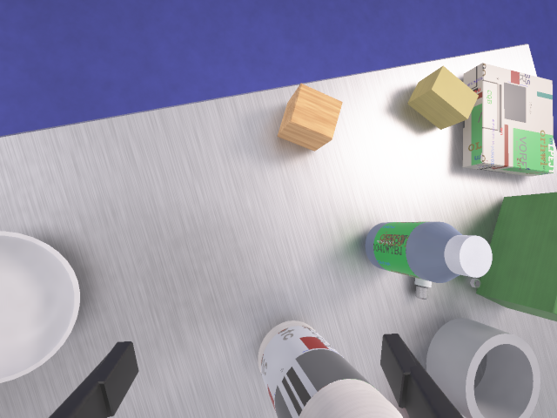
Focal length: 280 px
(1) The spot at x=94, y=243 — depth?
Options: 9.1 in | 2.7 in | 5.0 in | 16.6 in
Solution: 9.1 in
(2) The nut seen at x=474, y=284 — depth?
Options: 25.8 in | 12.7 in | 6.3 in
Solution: 12.7 in
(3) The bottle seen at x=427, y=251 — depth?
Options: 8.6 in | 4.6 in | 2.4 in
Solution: 8.6 in
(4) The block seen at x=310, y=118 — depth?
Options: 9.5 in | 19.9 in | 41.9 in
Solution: 9.5 in
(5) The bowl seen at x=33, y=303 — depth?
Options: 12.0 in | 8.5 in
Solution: 8.5 in
